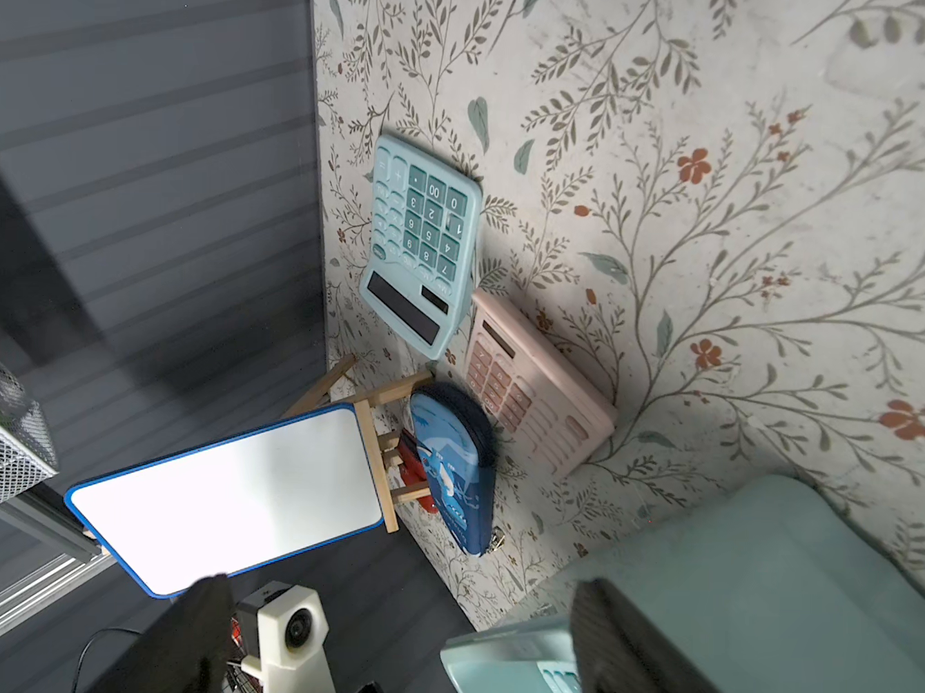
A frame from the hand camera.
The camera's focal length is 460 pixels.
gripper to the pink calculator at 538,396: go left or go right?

Right

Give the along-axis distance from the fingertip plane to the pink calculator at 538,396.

21.8 centimeters

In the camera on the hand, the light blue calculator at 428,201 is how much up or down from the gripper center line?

Up by 1.6 centimeters

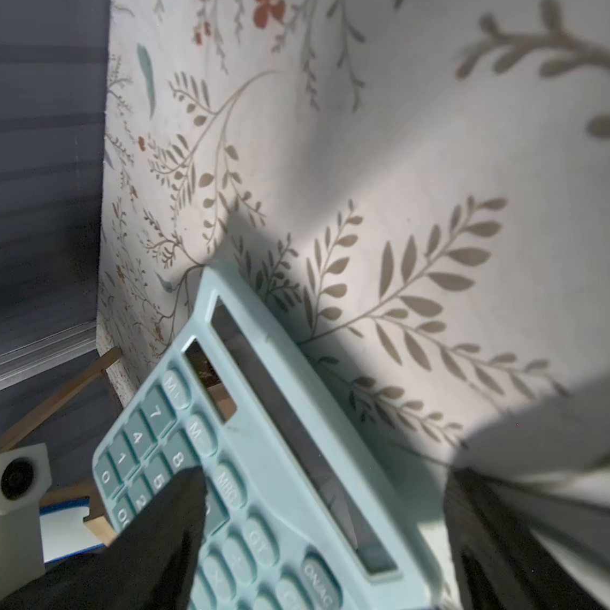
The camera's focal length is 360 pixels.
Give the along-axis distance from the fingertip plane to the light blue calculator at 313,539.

1.3 centimeters

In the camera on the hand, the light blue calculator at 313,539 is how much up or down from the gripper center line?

Down by 4.3 centimeters

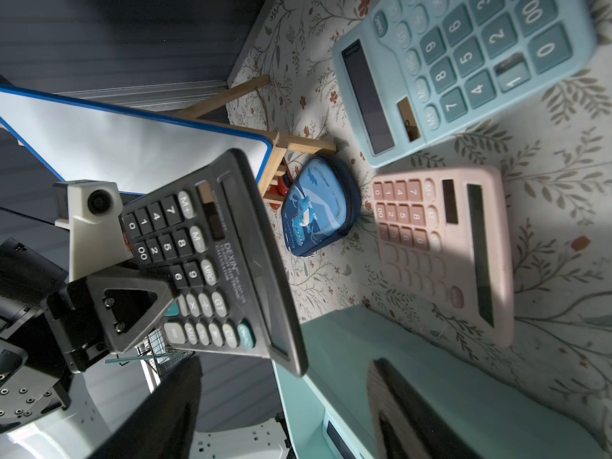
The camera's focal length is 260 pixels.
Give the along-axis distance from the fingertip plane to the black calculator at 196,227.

6.6 centimeters

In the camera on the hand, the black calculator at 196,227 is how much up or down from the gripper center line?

Up by 2.2 centimeters

